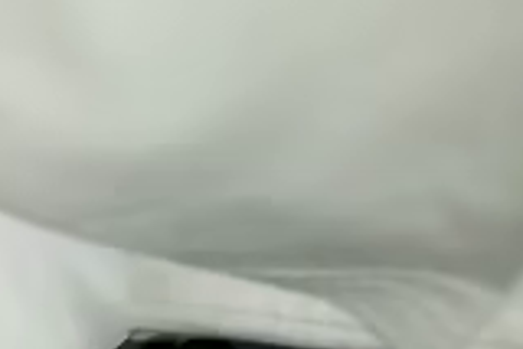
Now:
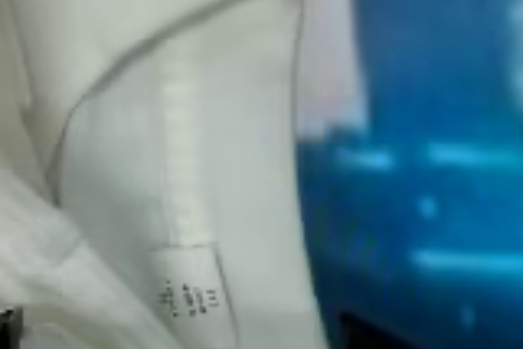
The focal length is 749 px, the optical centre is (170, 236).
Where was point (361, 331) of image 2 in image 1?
on the gripper
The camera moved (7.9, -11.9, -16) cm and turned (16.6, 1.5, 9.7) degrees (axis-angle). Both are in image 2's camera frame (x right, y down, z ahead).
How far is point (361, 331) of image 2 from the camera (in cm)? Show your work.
Same point in image 1: it moves with the camera, so can't triangulate
Depth by eye ≈ 18.1 cm
